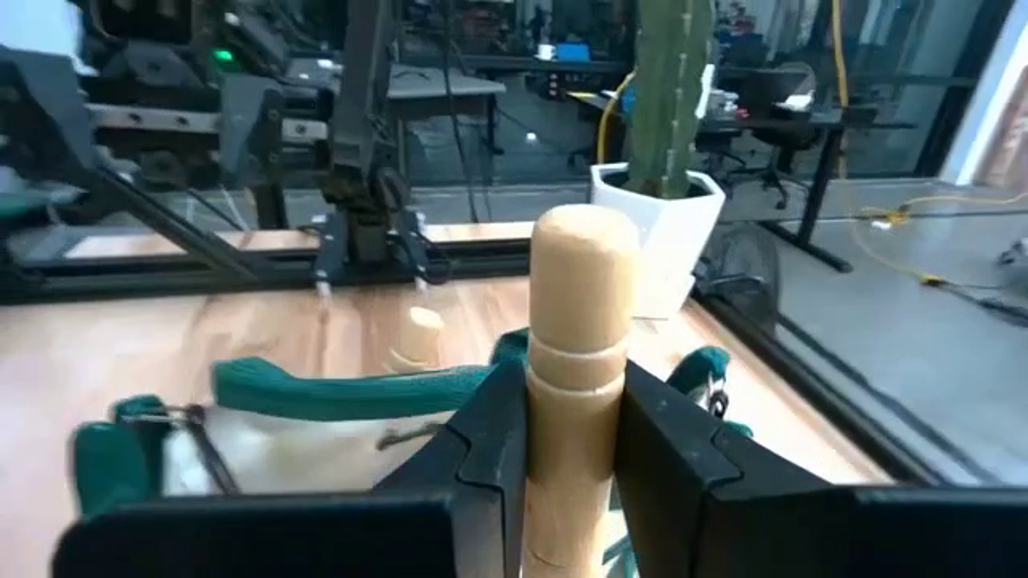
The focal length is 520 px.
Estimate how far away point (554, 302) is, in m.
0.08
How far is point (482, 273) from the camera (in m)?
0.63
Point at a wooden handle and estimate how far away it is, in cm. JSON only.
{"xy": [583, 235], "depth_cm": 7.7}
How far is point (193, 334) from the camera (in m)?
0.49
